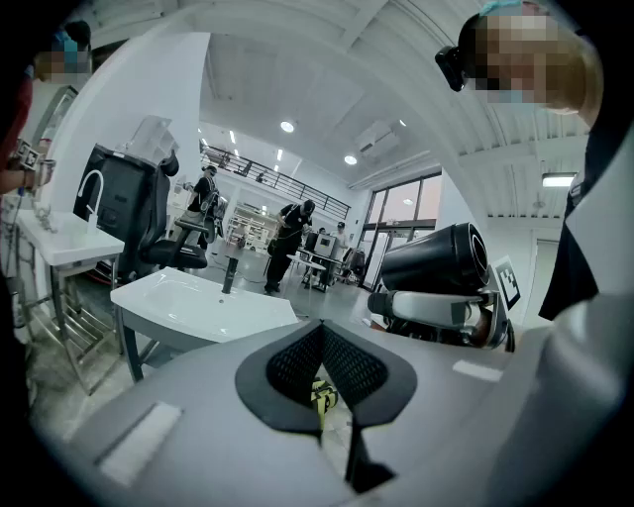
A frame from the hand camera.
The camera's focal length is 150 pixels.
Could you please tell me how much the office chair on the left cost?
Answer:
I'm sorry, but I can't tell the chair's price from this photo.
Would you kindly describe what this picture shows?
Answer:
This is a wide-angle view past a gripper's dark jaws into a bright indoor space with high ceilings, a sink, an office chair and several people.
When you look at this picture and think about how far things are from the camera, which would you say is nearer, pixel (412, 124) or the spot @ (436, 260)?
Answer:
The spot @ (436, 260).
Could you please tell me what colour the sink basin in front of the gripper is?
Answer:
The sink basin is white.
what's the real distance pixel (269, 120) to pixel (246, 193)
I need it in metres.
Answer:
2.86 meters.
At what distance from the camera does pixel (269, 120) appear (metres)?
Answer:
4.20 meters.
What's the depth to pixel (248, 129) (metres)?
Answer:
4.55 meters.
